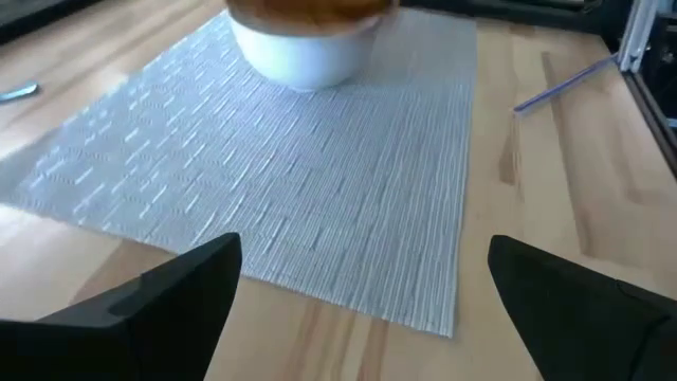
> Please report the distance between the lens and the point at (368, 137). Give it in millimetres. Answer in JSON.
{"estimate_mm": 333}
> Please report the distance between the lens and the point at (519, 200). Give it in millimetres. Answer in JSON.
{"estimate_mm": 284}
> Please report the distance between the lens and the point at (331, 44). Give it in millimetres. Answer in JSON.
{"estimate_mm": 302}
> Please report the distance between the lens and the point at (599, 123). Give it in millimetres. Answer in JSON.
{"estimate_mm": 367}
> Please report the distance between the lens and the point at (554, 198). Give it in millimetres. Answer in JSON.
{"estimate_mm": 287}
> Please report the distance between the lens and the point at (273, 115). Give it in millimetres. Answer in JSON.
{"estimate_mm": 350}
